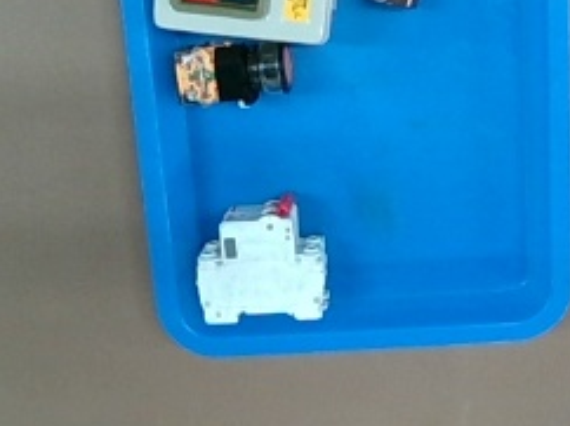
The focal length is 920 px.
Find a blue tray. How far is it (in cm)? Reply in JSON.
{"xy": [418, 140], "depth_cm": 58.4}
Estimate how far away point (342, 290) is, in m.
0.60
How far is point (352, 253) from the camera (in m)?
0.60
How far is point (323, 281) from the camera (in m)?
0.57
